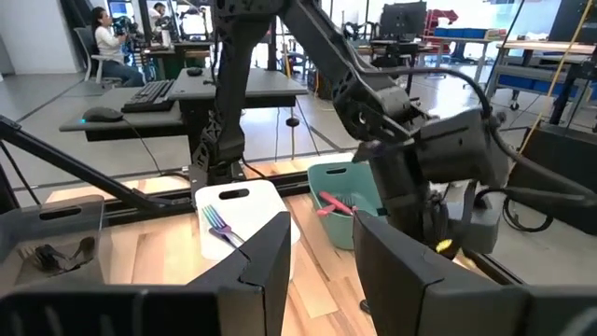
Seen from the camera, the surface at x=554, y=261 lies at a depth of 169 centimetres.
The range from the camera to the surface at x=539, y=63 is 359 centimetres.
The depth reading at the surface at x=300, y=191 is 69 centimetres.
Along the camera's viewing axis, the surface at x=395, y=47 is 434 centimetres out.
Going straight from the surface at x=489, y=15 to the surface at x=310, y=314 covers 587 centimetres.
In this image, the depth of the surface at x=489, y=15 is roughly 470 centimetres.
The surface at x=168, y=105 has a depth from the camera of 106 centimetres.
